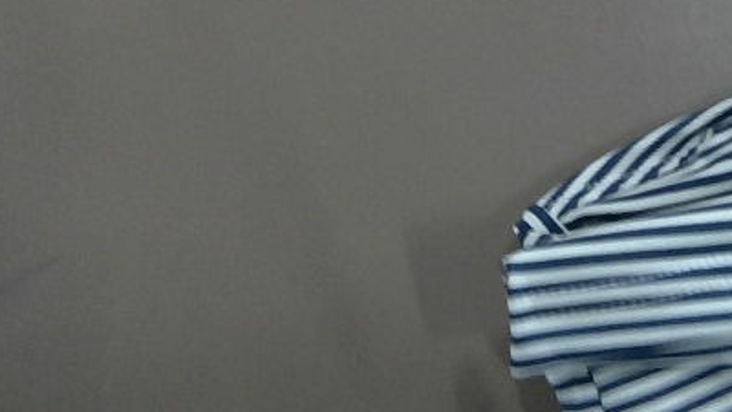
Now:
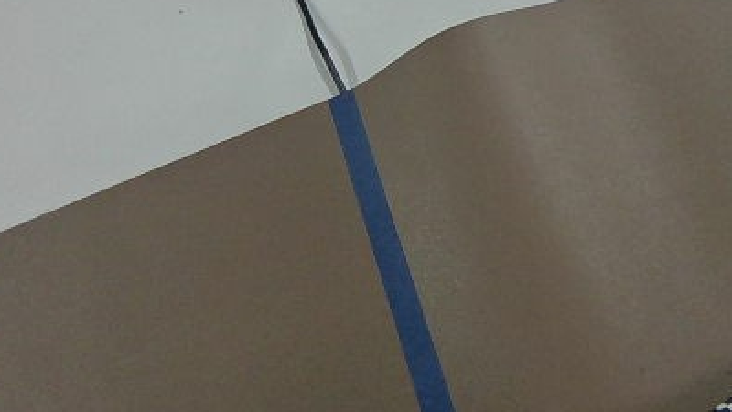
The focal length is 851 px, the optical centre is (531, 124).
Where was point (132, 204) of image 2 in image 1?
out of view
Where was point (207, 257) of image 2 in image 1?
out of view
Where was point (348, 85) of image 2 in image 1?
out of view
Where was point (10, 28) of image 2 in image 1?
out of view
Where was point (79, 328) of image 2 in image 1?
out of view
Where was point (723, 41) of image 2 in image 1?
out of view
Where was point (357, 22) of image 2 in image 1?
out of view
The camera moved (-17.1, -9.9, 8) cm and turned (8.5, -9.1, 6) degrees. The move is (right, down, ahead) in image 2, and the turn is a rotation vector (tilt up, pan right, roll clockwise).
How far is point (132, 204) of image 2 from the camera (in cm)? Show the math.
Match in image 1: out of view, so can't triangulate
Depth ≈ 30.7 cm
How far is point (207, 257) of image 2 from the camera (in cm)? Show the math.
Match in image 1: out of view, so can't triangulate
Depth ≈ 29.3 cm
